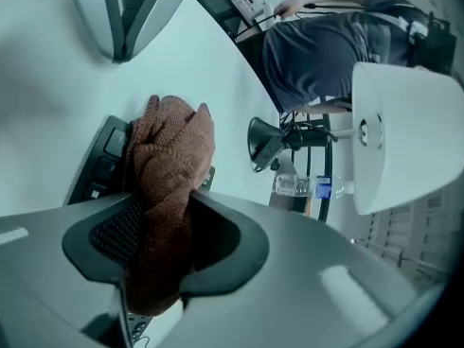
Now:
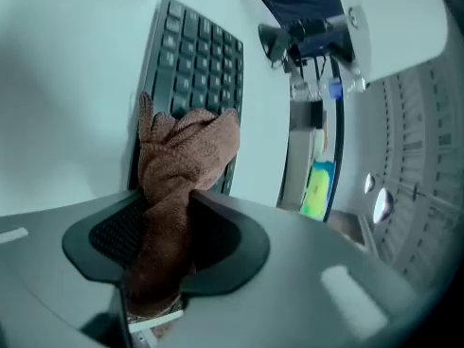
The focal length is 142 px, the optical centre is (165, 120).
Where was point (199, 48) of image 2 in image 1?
hidden
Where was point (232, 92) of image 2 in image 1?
hidden
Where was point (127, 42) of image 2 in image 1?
[49, 176]
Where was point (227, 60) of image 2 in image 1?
hidden
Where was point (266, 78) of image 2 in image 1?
[243, 186]
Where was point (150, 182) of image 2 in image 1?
on the gripper
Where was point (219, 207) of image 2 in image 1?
on the gripper
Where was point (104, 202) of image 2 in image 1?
on the gripper
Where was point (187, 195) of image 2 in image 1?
on the gripper
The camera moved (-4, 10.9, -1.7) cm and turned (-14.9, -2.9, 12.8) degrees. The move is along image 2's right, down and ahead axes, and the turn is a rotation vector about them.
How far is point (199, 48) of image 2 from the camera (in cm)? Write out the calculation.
In image 1: hidden, so can't triangulate
Estimated depth ≈ 13.5 cm
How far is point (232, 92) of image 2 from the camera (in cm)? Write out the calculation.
In image 1: hidden, so can't triangulate
Estimated depth ≈ 15.9 cm
